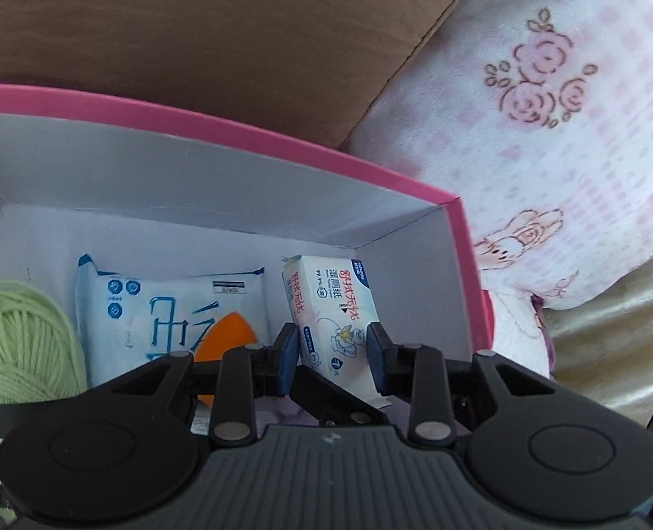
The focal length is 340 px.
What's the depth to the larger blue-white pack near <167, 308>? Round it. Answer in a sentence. It's 0.17 m away.
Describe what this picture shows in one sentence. A black two-fingered gripper reaches into a white box with a pink rim that holds blue-and-white packs, a ball of yarn and an orange item, with a cardboard surface and a patterned pink-and-white cloth beside it.
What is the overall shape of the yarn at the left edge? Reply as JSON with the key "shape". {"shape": "round"}
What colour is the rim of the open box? Pink
